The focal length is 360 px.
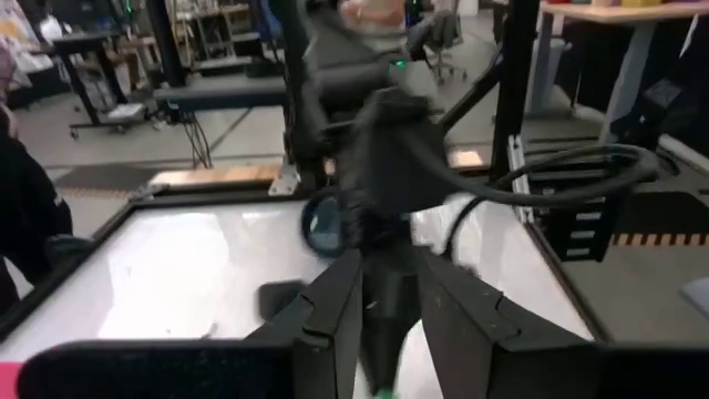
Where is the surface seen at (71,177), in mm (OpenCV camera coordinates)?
(-2355, -205, 2920)

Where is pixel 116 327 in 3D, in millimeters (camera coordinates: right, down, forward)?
(-313, 162, 461)

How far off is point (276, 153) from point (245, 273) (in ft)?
8.11

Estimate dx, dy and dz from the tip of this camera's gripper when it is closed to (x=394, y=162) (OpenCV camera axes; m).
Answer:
(0.012, -0.043, 0.102)

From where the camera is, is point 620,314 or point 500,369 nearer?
point 500,369

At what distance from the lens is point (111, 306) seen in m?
0.49

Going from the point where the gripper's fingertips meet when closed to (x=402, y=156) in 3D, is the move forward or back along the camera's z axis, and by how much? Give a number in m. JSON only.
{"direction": "forward", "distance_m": 0.103}

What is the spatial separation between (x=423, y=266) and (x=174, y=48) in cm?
111.4

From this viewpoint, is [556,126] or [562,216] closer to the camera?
[562,216]

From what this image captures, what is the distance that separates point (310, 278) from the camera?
0.51 meters

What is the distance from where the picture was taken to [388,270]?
240 millimetres

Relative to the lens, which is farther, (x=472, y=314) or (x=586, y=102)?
(x=586, y=102)

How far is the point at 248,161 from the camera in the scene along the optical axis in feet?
9.27

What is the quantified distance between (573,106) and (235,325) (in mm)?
3602

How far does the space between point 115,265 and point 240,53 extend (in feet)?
2.76

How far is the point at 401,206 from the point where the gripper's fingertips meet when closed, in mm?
104

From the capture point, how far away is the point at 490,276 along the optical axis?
485 mm

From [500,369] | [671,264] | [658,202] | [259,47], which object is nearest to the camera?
[500,369]

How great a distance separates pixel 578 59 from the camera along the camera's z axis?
2.94m

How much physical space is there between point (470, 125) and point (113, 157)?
321.5 centimetres

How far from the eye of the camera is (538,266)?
0.49 metres

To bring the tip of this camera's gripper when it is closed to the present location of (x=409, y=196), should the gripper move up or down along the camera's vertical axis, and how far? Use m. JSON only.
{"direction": "up", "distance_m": 0.023}

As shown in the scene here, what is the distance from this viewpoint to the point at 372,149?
0.686ft

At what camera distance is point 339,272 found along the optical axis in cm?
8.8

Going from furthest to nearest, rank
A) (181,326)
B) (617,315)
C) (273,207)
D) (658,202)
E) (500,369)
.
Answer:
1. (658,202)
2. (617,315)
3. (273,207)
4. (181,326)
5. (500,369)

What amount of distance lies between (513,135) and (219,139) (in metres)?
3.11

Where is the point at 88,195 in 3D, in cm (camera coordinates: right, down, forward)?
(-199.2, -5.3, 262.5)
